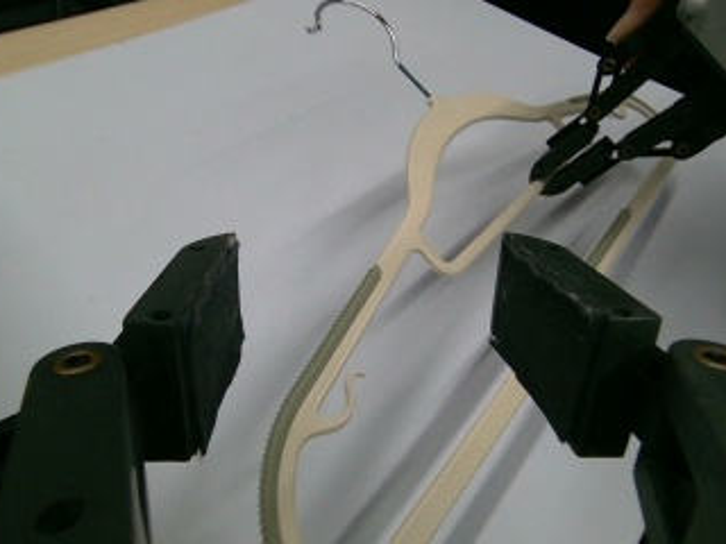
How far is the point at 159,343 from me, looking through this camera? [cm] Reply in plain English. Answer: 7.3 centimeters, roughly.
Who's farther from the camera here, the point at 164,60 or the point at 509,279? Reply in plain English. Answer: The point at 164,60 is further.
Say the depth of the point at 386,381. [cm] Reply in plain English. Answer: The depth is 25.4 centimeters.
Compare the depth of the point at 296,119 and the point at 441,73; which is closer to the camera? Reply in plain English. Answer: Looks like the point at 296,119.
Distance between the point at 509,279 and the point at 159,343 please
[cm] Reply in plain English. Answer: Straight line: 6.7 centimeters.
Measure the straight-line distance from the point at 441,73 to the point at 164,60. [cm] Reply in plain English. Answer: It's about 24.7 centimeters.
